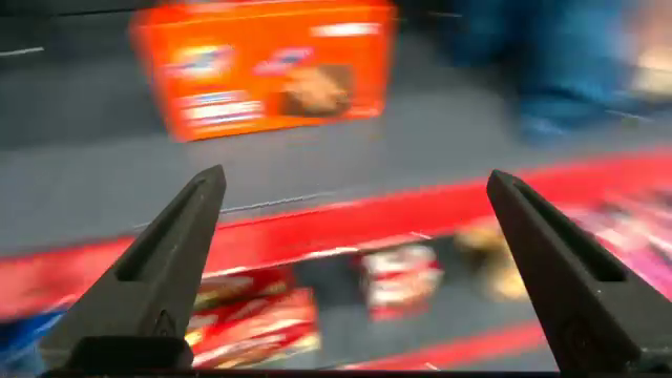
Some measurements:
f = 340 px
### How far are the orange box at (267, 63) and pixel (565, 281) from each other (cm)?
approx 25.3 centimeters

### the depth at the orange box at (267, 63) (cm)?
Estimated at 27.4 centimeters.

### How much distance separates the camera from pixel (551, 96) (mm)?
Approximately 293 millimeters.

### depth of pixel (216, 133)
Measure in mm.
Around 308 millimeters.

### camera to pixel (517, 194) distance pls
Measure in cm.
Around 10.5 centimeters.

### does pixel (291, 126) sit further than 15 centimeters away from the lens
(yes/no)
yes

